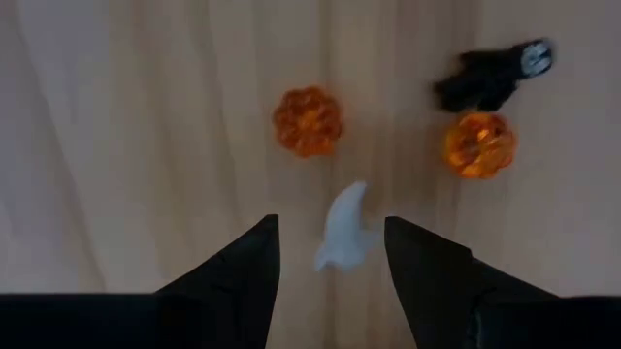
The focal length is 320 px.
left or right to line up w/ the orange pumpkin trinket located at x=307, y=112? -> left
